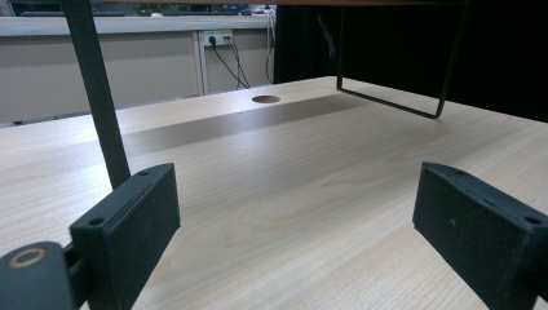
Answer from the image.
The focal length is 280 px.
depth from camera for the surface at (322, 56)
Roughly is fine. Use a full sentence.
The surface at (322, 56) has a depth from the camera of 61 inches.
If I drew a straight line from the surface at (44, 100) to the surface at (38, 62), how long would it be? Roughly is fine. Use a full sentence.
The segment joining the surface at (44, 100) and the surface at (38, 62) has a length of 6 inches.
Looking at this photo, what's the depth of the surface at (44, 100)? Roughly is fine. Use a full sentence.
The distance between the camera and the surface at (44, 100) comes out to 44 inches.
The surface at (38, 62) is less than 80 inches from camera, true?
yes
Measure the straight-line distance from the surface at (61, 88) to the surface at (52, 203). Roughly is fine. Use a full sentence.
The distance separating the surface at (61, 88) and the surface at (52, 203) is roughly 46 inches.
How far back from the lens is the surface at (312, 172)? Roughly is fine. Use a full sentence.
Relative to the camera, the surface at (312, 172) sits at a depth of 12 inches.
What distance is the surface at (52, 203) from the camera at? Roughly is fine. Use a full sentence.
The depth at the surface at (52, 203) is 10 inches.
What is the distance between the surface at (322, 56) and the surface at (312, 172), measured point to point? Roughly is fine. Use a full sentence.
In the real scene, the surface at (322, 56) and the surface at (312, 172) are separated by 54 inches, point to point.
